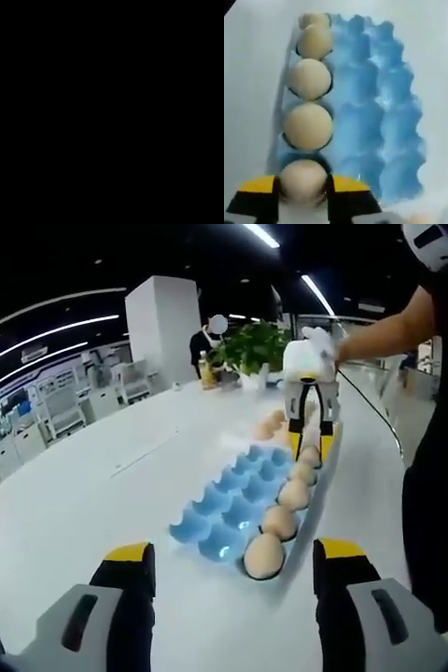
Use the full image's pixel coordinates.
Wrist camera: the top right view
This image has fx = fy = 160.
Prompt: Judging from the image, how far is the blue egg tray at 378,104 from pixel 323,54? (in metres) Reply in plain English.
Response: About 0.075m, straight-line.

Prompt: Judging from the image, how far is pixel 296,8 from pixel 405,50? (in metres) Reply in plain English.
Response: About 0.205m, straight-line.

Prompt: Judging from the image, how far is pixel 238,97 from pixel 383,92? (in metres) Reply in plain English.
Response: About 0.167m, straight-line.

